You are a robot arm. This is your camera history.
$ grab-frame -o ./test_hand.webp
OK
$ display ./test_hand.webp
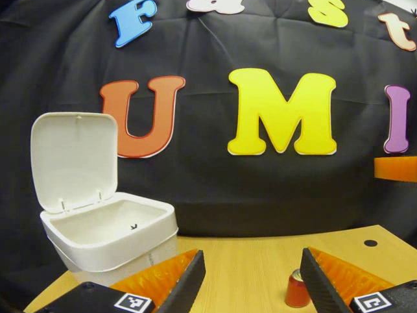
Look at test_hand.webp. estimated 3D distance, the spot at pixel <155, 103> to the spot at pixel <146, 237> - 51 cm
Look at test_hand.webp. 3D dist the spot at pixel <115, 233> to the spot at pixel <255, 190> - 43 cm
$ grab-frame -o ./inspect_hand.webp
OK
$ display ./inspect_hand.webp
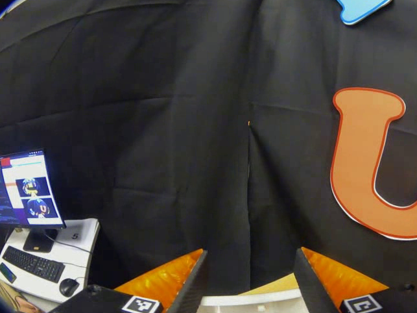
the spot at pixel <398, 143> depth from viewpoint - 24 cm
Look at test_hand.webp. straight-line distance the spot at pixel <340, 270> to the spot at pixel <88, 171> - 44 cm
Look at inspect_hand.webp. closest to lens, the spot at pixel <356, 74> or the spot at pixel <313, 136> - the spot at pixel <356, 74>
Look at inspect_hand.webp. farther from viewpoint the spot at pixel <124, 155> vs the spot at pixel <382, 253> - the spot at pixel <124, 155>
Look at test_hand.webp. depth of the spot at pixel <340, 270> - 9 cm
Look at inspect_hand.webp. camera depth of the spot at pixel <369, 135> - 30 cm
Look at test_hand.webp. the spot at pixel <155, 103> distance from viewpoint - 66 cm
